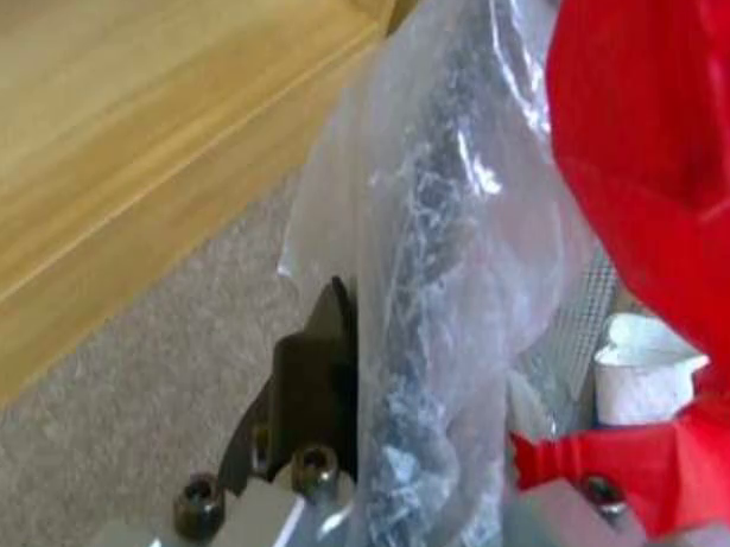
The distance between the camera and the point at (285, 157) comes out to 0.52m.
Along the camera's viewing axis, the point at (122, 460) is 0.39m out.
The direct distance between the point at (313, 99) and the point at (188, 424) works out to 0.24m.
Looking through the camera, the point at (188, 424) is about 0.41m away.
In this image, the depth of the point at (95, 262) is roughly 0.38m.
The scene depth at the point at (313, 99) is 0.51m.
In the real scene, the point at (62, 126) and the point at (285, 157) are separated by 0.19m, point to point.
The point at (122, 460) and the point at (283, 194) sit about 0.23m from each other.
